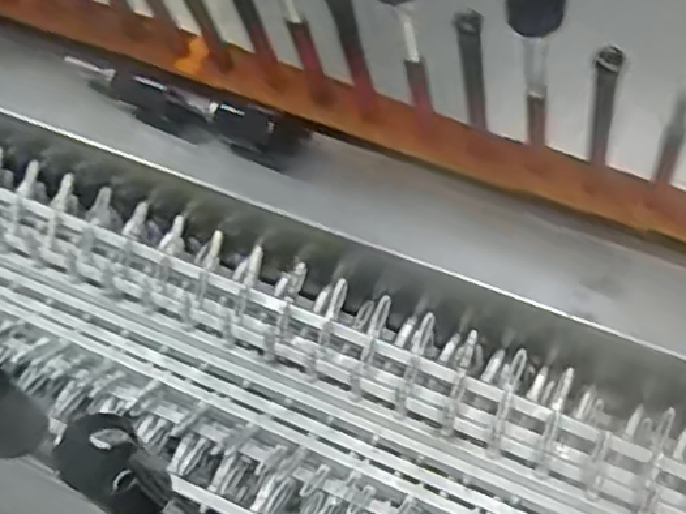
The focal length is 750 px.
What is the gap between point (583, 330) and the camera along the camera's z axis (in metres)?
0.65

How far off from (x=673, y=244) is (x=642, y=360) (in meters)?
0.10

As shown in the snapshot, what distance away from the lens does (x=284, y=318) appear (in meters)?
0.73

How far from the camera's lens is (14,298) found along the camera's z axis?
2.780ft

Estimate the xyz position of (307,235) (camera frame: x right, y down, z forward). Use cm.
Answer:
(-3.0, -1.5, 81.3)

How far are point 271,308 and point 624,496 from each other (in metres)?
0.37

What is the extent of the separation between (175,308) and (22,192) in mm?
252

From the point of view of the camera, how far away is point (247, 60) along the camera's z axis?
2.531 ft

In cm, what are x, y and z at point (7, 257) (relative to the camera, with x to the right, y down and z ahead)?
(-33.6, 1.3, 86.6)

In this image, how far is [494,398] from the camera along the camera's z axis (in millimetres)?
663

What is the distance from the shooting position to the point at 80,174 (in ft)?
2.90

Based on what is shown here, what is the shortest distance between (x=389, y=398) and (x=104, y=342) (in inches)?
11.81

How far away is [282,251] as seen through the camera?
2.719ft

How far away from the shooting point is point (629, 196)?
0.59 meters

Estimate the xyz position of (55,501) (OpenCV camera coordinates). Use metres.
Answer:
(-0.344, 0.308, 0.960)

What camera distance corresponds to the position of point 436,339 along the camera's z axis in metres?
0.73

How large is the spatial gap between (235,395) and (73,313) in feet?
0.64

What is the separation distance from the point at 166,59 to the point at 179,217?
0.15 meters
